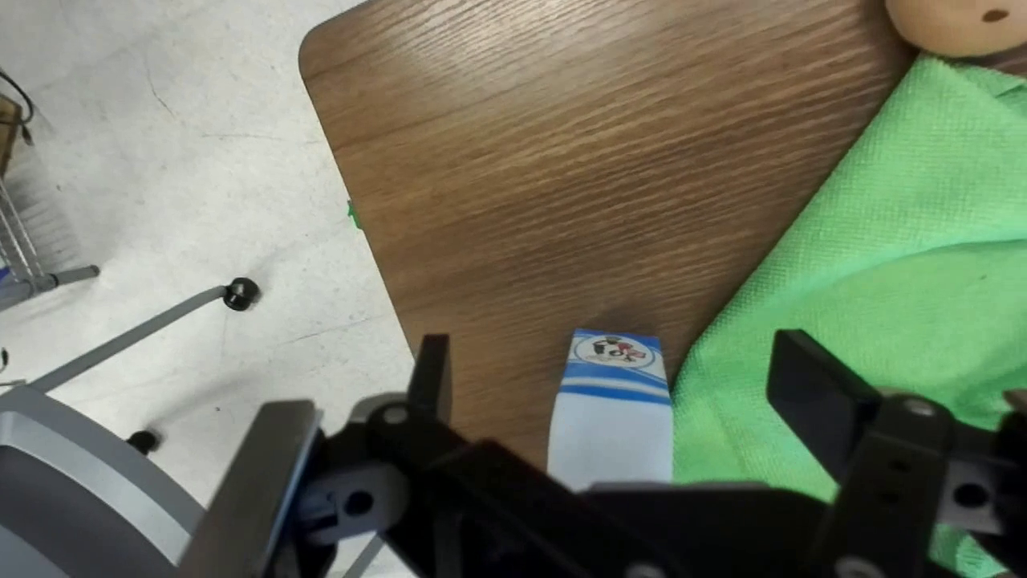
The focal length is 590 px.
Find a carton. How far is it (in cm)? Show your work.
Pixel: (612, 425)
Edge pixels: (553, 409), (671, 409)
Apparent span = 671 - 553 = 118 px
True span ≈ 3.7 cm
Depth = focal length × true span / apparent span = 590 × 3.7 / 118 = 18.5 cm
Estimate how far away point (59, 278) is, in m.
1.095
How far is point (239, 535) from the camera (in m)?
0.083
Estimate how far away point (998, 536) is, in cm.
11.2
